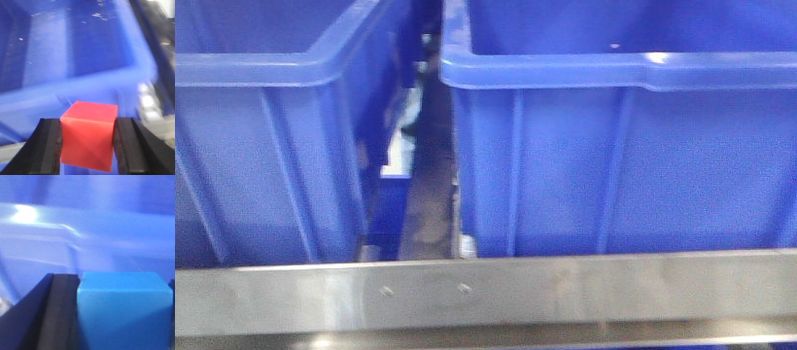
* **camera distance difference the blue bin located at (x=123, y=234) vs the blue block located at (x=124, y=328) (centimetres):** 7.3
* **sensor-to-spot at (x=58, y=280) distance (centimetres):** 11.4
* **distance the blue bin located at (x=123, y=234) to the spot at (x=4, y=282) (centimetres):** 14.0
